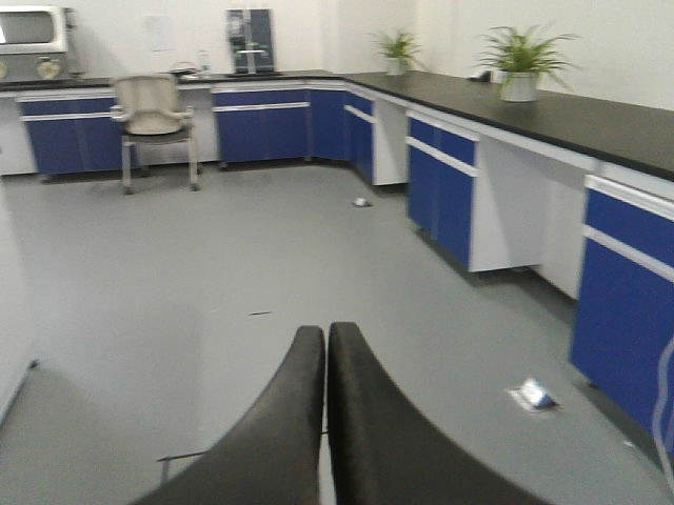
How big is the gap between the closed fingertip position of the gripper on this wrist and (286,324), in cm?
197.2

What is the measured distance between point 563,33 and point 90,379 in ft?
8.036

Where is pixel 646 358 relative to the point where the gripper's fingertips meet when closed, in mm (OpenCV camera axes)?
(814, 298, 1203)

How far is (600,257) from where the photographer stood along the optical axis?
4.702 ft

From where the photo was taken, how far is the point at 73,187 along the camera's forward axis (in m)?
4.075

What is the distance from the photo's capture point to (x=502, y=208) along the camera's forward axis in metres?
2.191

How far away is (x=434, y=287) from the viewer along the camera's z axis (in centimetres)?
231.9

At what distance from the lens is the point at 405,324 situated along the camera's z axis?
2035mm

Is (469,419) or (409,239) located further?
(409,239)

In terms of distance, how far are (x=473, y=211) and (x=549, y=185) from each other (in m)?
0.341

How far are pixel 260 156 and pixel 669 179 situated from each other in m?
3.578

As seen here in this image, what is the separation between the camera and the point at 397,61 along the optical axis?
397.6cm

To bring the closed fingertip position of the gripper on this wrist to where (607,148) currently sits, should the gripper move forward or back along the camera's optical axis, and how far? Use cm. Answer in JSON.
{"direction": "forward", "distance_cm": 126.2}

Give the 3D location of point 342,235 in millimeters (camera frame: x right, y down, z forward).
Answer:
(105, 35, 2955)

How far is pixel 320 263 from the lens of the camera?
258.6 centimetres

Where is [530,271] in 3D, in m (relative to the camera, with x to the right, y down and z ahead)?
(0.958, 0.200, 2.426)

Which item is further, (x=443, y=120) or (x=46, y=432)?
(x=443, y=120)

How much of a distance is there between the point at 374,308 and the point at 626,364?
0.967 meters

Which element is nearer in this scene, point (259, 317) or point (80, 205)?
point (259, 317)

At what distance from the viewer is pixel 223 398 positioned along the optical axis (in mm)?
1648

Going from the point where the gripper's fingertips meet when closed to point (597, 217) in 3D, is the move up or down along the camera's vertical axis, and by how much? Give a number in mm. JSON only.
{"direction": "up", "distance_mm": 62}

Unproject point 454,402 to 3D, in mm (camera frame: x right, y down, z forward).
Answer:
(400, 534, 1604)

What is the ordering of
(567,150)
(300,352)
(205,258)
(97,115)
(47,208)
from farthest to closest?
(97,115) → (47,208) → (205,258) → (567,150) → (300,352)

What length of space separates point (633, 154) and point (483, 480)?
58.35 inches

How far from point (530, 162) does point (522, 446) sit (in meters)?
1.163

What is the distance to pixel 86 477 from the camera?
136.7cm

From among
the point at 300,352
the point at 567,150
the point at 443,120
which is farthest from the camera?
the point at 443,120
